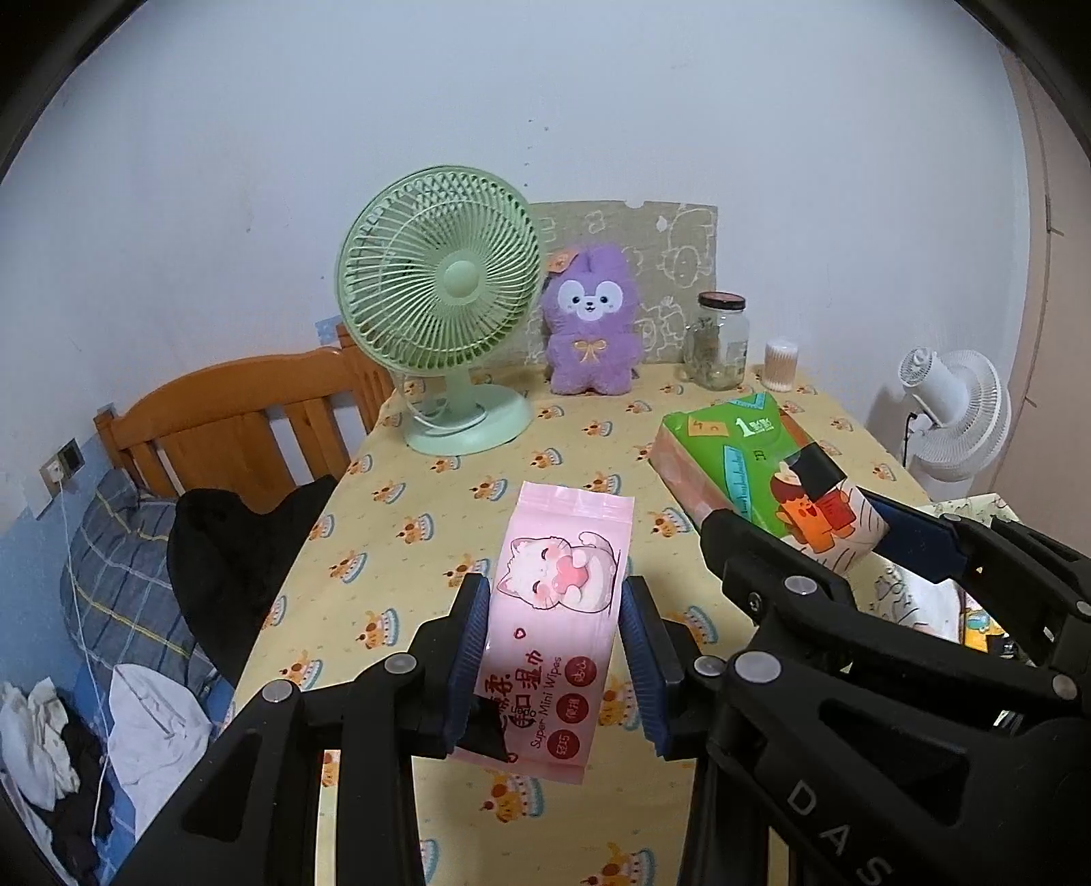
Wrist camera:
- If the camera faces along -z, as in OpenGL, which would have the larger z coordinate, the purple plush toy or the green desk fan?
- the green desk fan
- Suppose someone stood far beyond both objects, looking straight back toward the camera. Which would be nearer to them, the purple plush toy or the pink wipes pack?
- the purple plush toy
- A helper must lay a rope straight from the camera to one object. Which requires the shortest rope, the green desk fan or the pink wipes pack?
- the pink wipes pack
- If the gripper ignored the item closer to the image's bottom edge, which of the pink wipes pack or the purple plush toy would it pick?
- the purple plush toy
